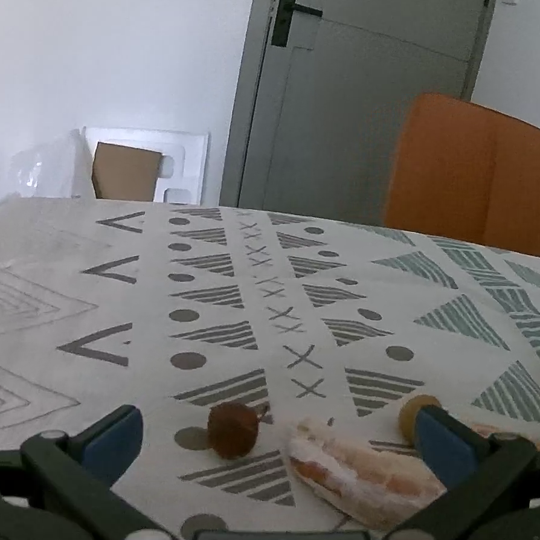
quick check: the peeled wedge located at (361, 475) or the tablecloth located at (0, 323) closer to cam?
The peeled wedge
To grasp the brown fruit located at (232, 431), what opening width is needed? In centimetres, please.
2.2 cm
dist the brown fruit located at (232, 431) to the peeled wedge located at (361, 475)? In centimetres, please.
5.8 cm
